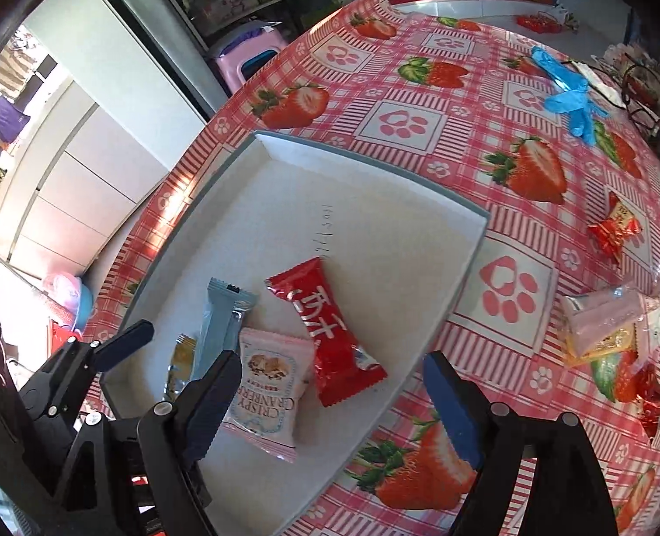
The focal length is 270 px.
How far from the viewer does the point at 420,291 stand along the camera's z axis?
0.534 ft

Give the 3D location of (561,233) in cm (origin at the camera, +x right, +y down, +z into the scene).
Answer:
(17.7, -2.9, 14.9)

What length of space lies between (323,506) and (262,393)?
93mm

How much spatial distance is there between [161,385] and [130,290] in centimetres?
9.3

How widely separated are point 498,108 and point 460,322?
0.23m

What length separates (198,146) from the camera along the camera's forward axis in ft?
0.70

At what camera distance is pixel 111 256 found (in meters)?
1.13

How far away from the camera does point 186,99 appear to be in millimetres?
798

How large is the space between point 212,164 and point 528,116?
0.33 meters

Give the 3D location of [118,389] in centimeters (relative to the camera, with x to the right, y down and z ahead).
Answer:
(-21.2, 11.7, 18.7)

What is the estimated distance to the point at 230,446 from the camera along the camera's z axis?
155 millimetres

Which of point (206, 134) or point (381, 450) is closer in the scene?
point (381, 450)

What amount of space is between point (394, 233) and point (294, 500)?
7.92 inches

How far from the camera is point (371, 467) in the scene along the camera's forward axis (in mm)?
133

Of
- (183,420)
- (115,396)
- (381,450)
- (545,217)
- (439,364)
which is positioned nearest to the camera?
(183,420)

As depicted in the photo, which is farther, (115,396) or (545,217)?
(115,396)

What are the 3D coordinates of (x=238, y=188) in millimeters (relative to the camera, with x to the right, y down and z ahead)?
(-84, -73, 231)

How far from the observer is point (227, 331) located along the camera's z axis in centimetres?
17.0

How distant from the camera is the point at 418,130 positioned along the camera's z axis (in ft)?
0.70

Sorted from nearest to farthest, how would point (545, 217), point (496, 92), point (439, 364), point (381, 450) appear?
point (439, 364)
point (381, 450)
point (545, 217)
point (496, 92)

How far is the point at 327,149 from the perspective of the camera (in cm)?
18.6

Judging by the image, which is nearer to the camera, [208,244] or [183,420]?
[183,420]

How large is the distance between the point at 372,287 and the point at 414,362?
5.5cm
